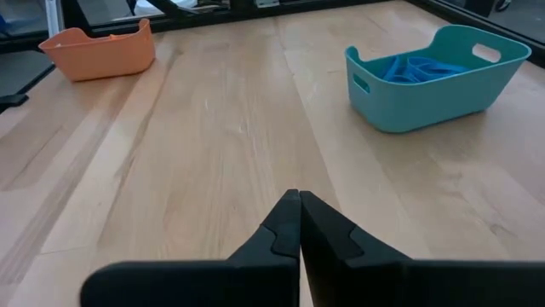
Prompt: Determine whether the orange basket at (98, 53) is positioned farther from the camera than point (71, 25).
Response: no

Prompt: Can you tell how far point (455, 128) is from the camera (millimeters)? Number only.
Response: 270

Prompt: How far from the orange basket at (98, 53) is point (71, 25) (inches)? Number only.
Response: 10.0

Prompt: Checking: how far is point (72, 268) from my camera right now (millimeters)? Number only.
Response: 196

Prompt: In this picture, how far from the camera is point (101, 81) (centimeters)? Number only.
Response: 44.0

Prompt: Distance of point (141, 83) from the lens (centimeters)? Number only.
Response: 41.7

